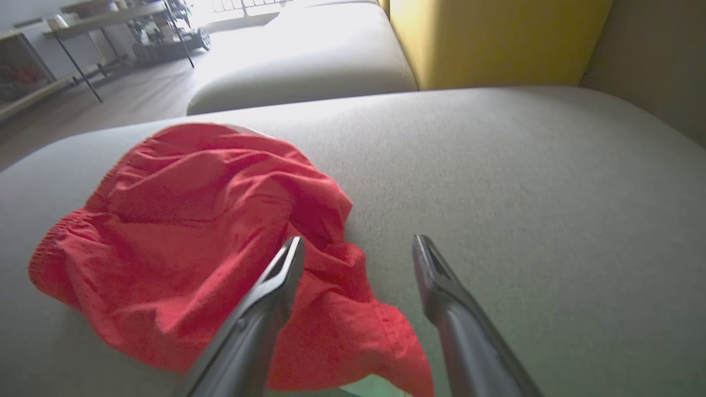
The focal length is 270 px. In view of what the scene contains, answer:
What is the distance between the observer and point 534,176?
252mm

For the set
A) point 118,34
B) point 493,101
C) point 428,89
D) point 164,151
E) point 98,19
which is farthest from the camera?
point 118,34

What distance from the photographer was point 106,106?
175.7 cm

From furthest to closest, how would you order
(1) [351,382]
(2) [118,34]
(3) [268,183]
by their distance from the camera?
(2) [118,34] > (3) [268,183] > (1) [351,382]

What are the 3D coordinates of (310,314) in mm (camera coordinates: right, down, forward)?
(-25, 55, 158)

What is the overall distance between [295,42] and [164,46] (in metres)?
2.401

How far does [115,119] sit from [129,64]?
1.471m

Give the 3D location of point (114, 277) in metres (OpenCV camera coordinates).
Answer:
(-0.172, 0.041, 0.191)

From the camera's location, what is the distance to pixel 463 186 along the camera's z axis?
0.250m

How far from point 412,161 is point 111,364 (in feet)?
0.990

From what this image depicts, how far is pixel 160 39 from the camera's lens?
8.072ft

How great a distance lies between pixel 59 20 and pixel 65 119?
0.623 m

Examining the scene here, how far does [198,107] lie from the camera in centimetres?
63.5

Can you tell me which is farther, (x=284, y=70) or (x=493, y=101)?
(x=284, y=70)

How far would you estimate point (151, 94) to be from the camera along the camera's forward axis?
1818 mm

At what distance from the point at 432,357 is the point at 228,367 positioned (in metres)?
0.133

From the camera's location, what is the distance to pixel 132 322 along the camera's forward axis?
0.554 ft

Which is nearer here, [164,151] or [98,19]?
[164,151]

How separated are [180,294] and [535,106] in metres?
0.451

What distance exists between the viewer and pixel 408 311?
7.13 inches

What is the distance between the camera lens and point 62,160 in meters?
0.395

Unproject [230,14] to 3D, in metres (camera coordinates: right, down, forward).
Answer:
(-1.491, -2.512, 3.230)

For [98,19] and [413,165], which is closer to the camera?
[413,165]
